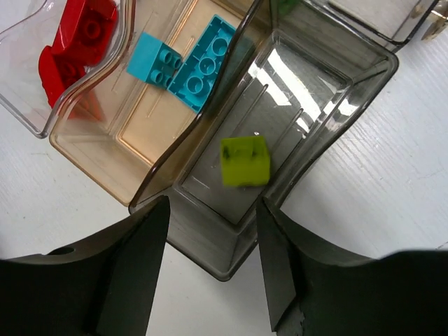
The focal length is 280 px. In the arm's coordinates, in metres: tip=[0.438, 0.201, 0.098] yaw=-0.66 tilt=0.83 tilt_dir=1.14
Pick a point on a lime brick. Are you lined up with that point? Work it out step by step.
Lime brick: pixel (245, 161)
Spot straight below the gripper: (233, 188)
Error right in the image ≈ 0.008 m
Error up in the image ≈ 0.020 m
Image right, in the arm's axes = (cos(yaw), sin(yaw)) = (cos(-0.66), sin(-0.66)) = (0.790, -0.613)
Image up, in the arm's axes = (-sin(yaw), cos(yaw)) = (0.613, 0.790)
Move = error right * image right + error up * image up = 0.008 * (0.790, -0.613) + 0.020 * (0.613, 0.790) = (0.019, 0.011) m
Target = tip + move = (0.438, 0.201) + (0.019, 0.011) = (0.457, 0.212) m
Length of the move = sqrt(0.019^2 + 0.011^2) = 0.022 m
Lined up (within 0.02 m)? 0.022 >= 0.02, so no
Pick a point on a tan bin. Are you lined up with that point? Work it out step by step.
Tan bin: pixel (133, 147)
Spot straight below the gripper: (233, 188)
Error right in the image ≈ -0.100 m
Error up in the image ≈ 0.030 m
Image right, in the arm's axes = (cos(yaw), sin(yaw)) = (cos(-0.66), sin(-0.66)) = (0.790, -0.613)
Image up, in the arm's axes = (-sin(yaw), cos(yaw)) = (0.613, 0.790)
Move = error right * image right + error up * image up = -0.100 * (0.790, -0.613) + 0.030 * (0.613, 0.790) = (-0.061, 0.085) m
Target = tip + move = (0.438, 0.201) + (-0.061, 0.085) = (0.377, 0.286) m
Length of the move = sqrt((-0.061)^2 + 0.085^2) = 0.105 m
Lined up (within 0.02 m)? 0.105 >= 0.02, so no
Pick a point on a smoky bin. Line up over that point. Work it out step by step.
Smoky bin: pixel (364, 91)
Spot straight below the gripper: (233, 188)
Error right in the image ≈ 0.080 m
Error up in the image ≈ 0.062 m
Image right, in the arm's axes = (cos(yaw), sin(yaw)) = (cos(-0.66), sin(-0.66)) = (0.790, -0.613)
Image up, in the arm's axes = (-sin(yaw), cos(yaw)) = (0.613, 0.790)
Move = error right * image right + error up * image up = 0.080 * (0.790, -0.613) + 0.062 * (0.613, 0.790) = (0.101, 0.000) m
Target = tip + move = (0.438, 0.201) + (0.101, 0.000) = (0.539, 0.201) m
Length of the move = sqrt(0.101^2 + 0.000^2) = 0.101 m
Lined up before the move (within 0.02 m)? 0.101 >= 0.02, so no
